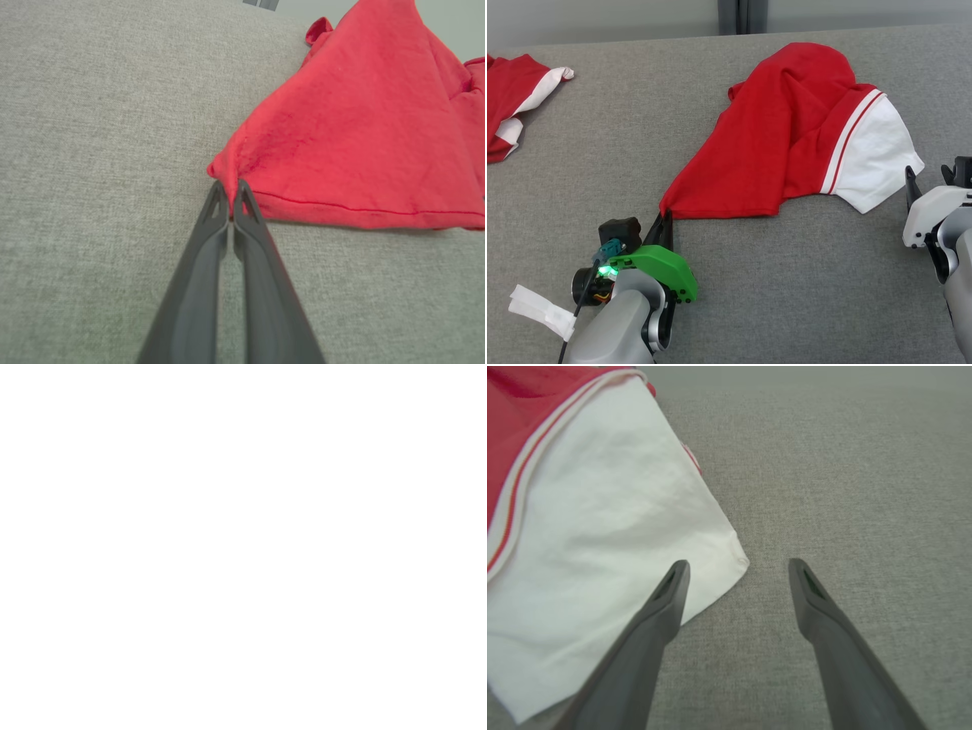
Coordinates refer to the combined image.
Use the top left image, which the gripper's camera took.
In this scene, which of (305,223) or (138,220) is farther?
(305,223)

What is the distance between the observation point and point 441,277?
0.136 metres

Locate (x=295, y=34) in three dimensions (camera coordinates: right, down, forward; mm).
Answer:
(52, -147, 242)

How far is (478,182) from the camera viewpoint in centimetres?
17.0

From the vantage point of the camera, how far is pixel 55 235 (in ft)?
0.295

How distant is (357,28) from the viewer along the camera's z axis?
0.595ft

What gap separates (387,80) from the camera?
0.178 m

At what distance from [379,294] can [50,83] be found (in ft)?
0.658

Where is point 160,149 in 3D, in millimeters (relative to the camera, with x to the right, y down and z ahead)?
(-42, -17, 122)

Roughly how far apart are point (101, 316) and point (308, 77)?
0.521ft

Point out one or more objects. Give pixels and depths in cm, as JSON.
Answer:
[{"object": "red cloth", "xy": [354, 132], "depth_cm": 15.7}]

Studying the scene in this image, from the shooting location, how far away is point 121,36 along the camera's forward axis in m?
0.160

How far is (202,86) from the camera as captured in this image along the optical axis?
15.5 cm

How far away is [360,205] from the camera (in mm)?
135

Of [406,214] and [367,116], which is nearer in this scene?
[406,214]

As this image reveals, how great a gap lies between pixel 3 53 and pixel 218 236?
0.549 feet

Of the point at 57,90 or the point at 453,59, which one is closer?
the point at 57,90
